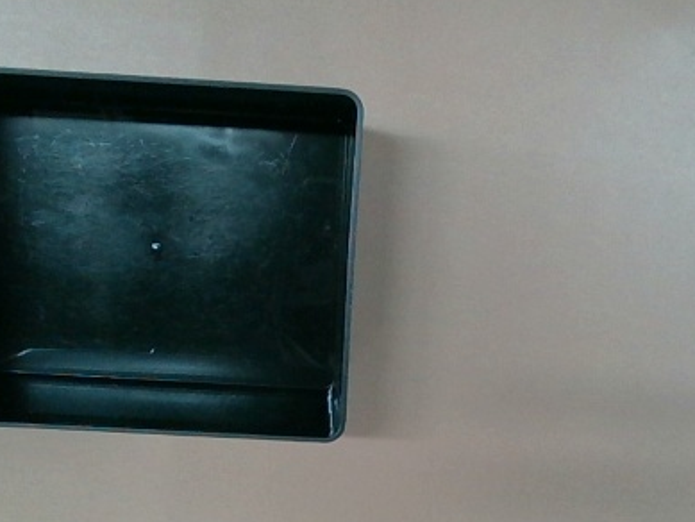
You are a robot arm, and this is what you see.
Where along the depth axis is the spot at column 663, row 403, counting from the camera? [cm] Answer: 57.6
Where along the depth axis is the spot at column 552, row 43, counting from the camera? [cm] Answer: 55.2
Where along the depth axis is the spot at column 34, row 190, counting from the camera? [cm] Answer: 56.0
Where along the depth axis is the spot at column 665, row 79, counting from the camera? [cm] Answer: 55.3
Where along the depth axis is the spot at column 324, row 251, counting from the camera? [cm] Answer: 56.6
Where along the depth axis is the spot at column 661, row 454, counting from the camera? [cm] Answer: 58.0
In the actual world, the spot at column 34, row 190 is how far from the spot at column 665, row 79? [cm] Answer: 50.7
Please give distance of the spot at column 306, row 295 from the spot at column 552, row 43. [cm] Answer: 27.9
